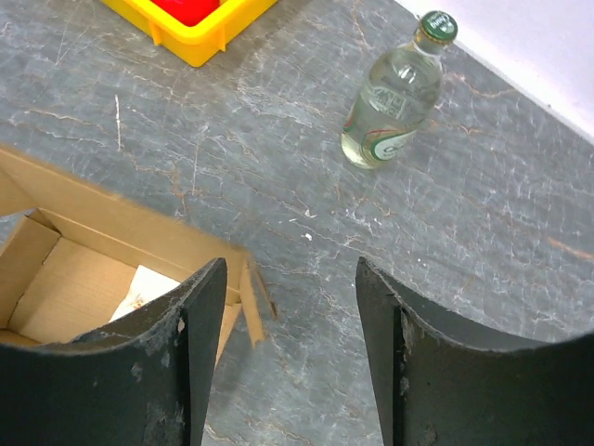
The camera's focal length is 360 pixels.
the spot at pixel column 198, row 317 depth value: 104 millimeters
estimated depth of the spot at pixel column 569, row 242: 408 millimeters
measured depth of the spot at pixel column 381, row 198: 392 millimeters
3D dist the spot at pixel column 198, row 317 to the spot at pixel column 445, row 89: 461 millimeters
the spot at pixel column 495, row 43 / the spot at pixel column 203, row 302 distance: 546 millimeters
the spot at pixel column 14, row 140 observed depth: 354 millimeters
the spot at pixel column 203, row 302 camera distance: 110 millimeters
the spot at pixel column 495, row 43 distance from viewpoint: 483 millimeters
